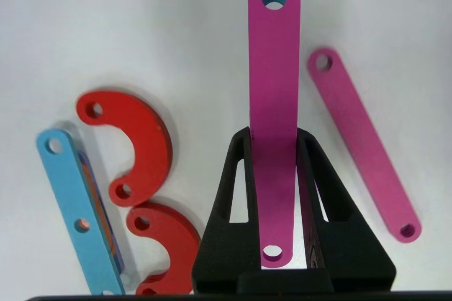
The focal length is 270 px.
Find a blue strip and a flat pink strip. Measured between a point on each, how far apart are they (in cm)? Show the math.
Blue strip: pixel (78, 213), depth ≈ 16.1 cm
Flat pink strip: pixel (274, 83), depth ≈ 11.4 cm
Difference across the image ≈ 13.2 cm
Depth difference = 16.1 − 11.4 = 4.7 cm
Total distance = √(difference across the image² + depth difference²) = √(13.2² + 4.7²) = 14.0 cm
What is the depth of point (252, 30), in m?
0.107
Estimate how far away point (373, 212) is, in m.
0.169
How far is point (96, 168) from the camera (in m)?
0.168
